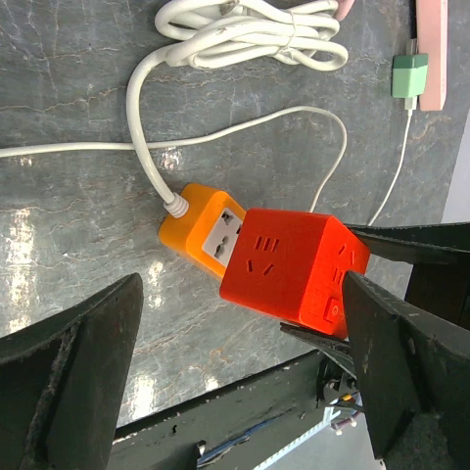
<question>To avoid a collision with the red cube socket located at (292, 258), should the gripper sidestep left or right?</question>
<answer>left</answer>
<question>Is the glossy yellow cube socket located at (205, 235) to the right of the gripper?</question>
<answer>No</answer>
